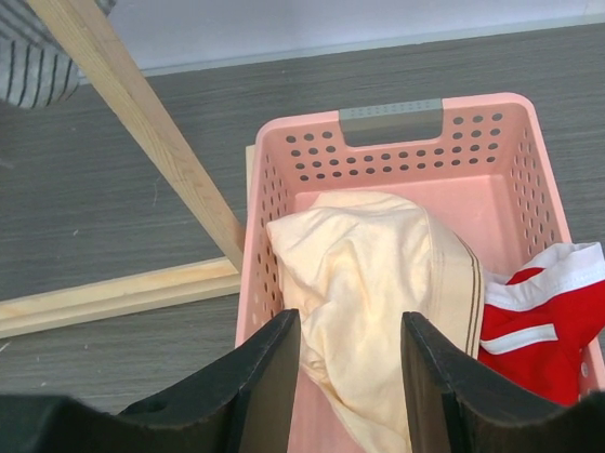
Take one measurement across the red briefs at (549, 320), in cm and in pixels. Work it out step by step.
Real span ≈ 6.9 cm
Endpoints: (484, 315), (604, 326)
Apparent span = √((604 − 484)² + (326 − 315)²) = 121 px
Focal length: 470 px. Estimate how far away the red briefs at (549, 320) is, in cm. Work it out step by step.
Distance = focal length × real span / apparent span = 470 × 6.9 / 121 = 26.8 cm
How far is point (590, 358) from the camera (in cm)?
25.7
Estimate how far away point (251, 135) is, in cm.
47.9
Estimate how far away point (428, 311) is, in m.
0.292
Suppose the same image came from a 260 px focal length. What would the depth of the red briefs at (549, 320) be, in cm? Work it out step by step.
Distance = focal length × real span / apparent span = 260 × 6.9 / 121 = 14.8 cm
